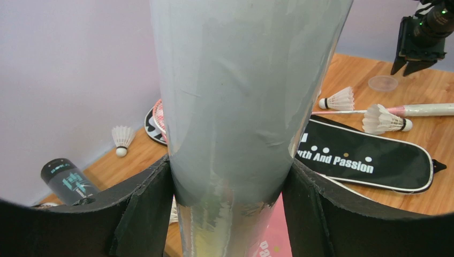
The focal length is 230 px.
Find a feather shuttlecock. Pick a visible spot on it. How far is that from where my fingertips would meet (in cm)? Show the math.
Where the fingertips would meet: at (229, 157), depth: about 14.9 cm
Feather shuttlecock: at (339, 101), depth: about 54.2 cm
Ahead = object depth - fingertip depth = 54.2 - 14.9 = 39.3 cm
Right of the fingertips: about 25.7 cm
Down from the fingertips: about -8.5 cm
Straight-line distance = sqrt(ahead^2 + right^2 + down^2) = sqrt(39.3^2 + 25.7^2 + (-8.5)^2) = 47.7 cm
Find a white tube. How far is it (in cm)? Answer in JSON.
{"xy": [243, 49], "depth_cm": 6.3}
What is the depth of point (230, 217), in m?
0.115
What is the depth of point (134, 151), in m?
0.629
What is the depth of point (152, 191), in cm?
9.6
